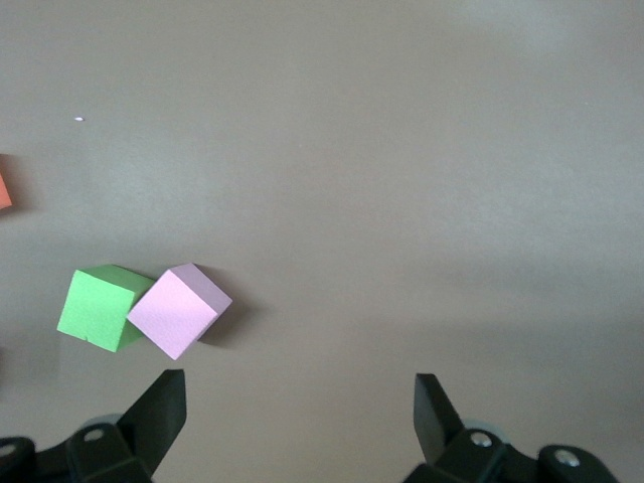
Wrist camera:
Q: Suppose the right side of the image were blacked out. Would the pink block at (184, 302) be hidden? Answer in JSON.
A: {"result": "no"}
Q: I want a half-size crop that excludes the pink block at (184, 302). Which half do I discard, left or right? Answer in JSON.
A: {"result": "left"}
